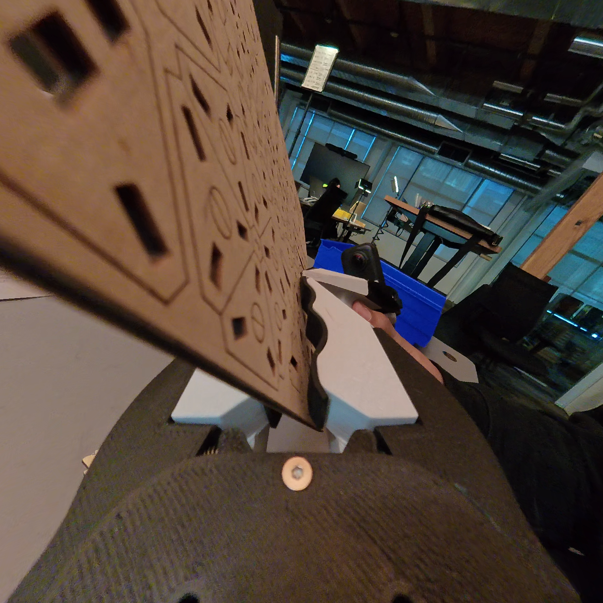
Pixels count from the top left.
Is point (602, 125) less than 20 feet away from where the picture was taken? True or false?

true

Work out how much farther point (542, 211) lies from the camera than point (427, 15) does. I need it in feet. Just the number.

5.5

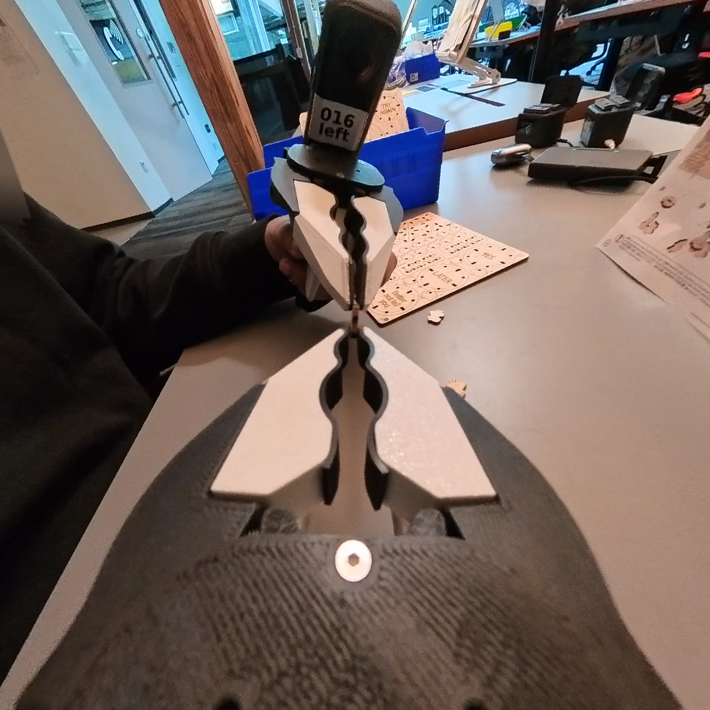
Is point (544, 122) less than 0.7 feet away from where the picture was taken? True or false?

false

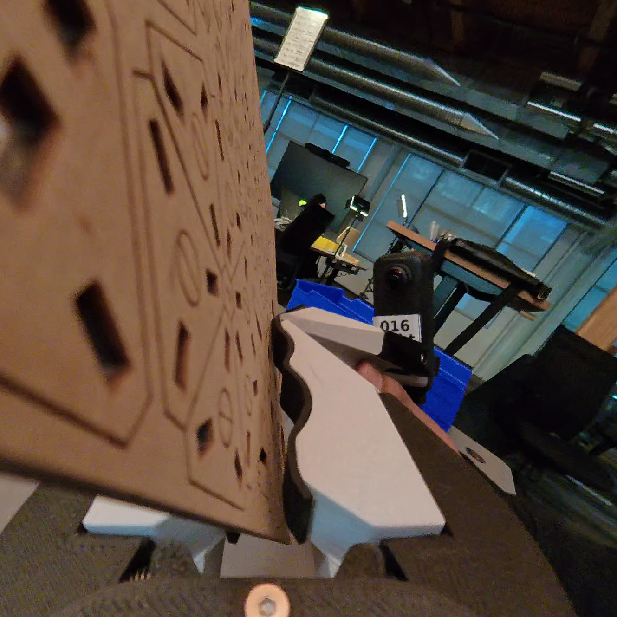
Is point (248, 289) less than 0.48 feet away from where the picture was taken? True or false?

true

